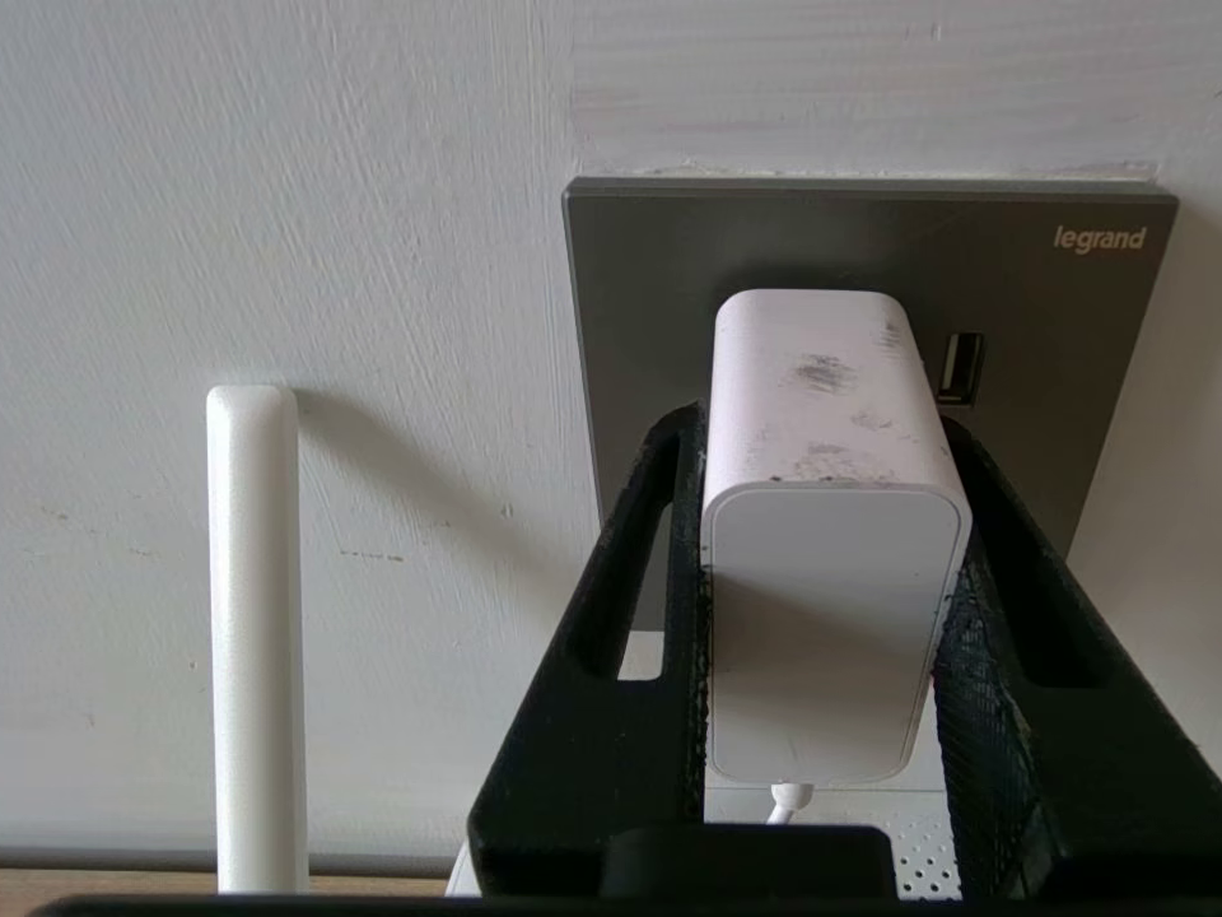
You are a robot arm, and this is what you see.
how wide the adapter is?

3.1 cm

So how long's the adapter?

7.3 cm

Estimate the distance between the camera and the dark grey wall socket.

12.2 cm

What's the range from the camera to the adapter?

9.4 cm

